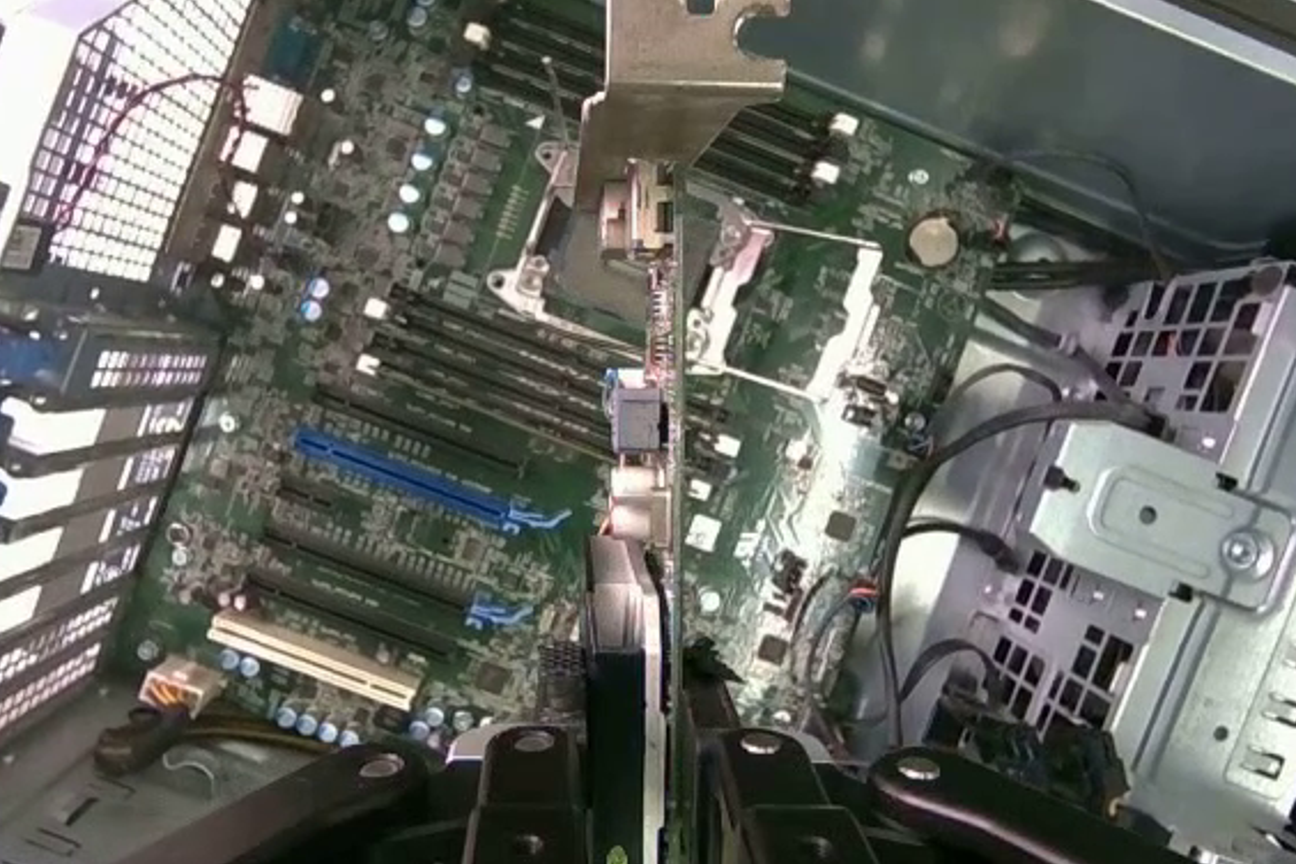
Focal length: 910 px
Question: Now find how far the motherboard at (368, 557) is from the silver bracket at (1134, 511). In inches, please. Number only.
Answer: 11.1

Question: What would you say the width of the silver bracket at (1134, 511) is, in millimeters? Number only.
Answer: 47

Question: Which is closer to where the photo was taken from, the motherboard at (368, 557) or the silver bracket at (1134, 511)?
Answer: silver bracket

